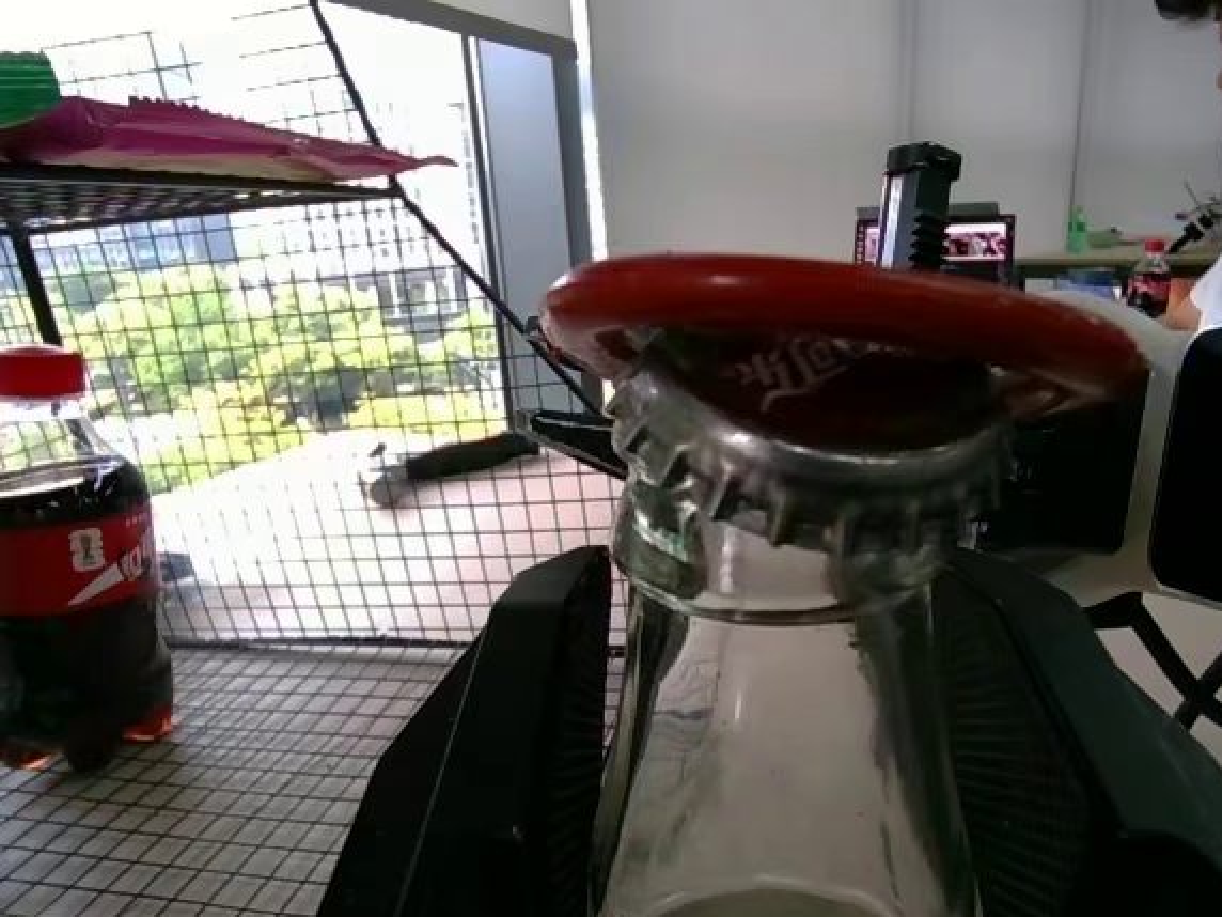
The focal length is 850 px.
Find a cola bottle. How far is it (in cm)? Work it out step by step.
Position in the image: (82, 653)
Edge pixels: (86, 417), (86, 768)
Span in the image = 768 − 417 = 351 px
Actual span ≈ 13.2 cm
Distance = focal length × actual span ÷ span in the image = 850 × 13.2 ÷ 351 = 32.0 cm
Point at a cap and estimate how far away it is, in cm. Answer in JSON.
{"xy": [35, 372], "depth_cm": 29.6}
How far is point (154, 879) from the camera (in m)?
0.25
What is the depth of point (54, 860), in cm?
25.9
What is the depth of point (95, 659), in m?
0.30
